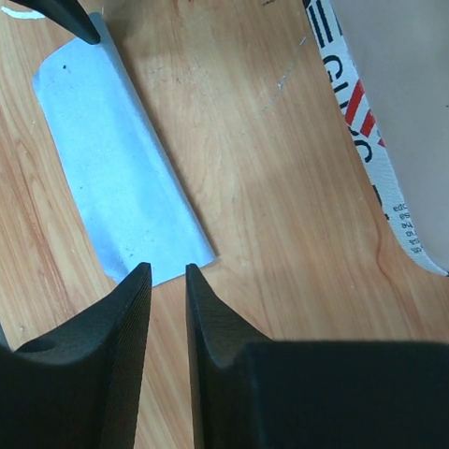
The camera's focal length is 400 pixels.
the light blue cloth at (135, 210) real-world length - 145 mm.
